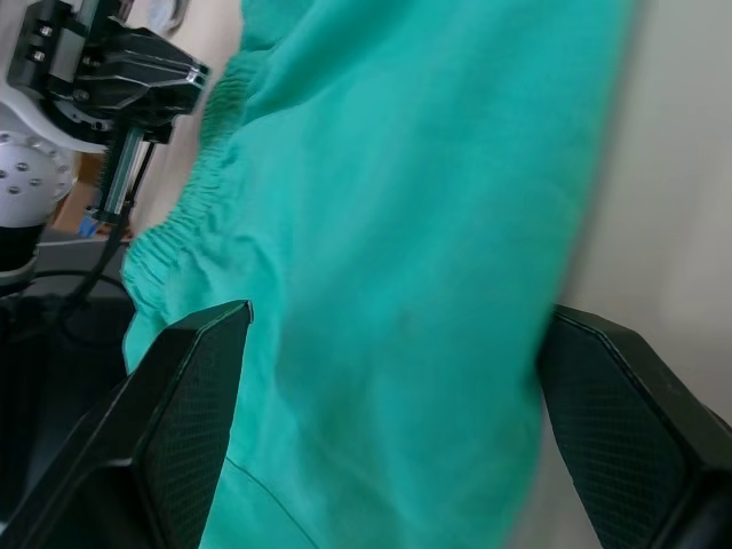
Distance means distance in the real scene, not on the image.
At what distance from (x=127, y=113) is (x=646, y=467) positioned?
22.8 centimetres

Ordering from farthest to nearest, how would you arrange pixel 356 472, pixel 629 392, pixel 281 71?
pixel 281 71 → pixel 356 472 → pixel 629 392

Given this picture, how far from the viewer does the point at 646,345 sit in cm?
7.3

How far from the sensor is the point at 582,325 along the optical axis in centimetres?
7.7

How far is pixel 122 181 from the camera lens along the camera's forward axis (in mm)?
232

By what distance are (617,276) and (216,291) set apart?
13.1 cm

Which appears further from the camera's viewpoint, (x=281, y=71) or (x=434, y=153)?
(x=281, y=71)

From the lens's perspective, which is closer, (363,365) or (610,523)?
(610,523)

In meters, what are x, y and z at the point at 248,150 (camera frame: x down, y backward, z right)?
(-0.049, -0.183, -0.048)

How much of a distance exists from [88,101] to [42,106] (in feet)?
0.073

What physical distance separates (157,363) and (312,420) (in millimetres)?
45

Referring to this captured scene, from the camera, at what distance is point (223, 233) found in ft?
0.585

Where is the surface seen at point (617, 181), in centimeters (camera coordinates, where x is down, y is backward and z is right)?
(-1.8, -9.1, 5.2)

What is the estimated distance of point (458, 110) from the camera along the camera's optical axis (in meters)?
0.093

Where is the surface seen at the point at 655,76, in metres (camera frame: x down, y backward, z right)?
(-0.040, -0.091, 0.059)

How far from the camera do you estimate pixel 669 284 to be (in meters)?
0.083

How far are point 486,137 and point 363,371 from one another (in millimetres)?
54

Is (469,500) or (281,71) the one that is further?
(281,71)

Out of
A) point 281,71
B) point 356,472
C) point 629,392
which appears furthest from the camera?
point 281,71

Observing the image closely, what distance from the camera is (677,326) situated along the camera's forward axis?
8.0 centimetres

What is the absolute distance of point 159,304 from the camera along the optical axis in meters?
0.218

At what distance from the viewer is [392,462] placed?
0.290ft

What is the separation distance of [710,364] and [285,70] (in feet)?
0.514
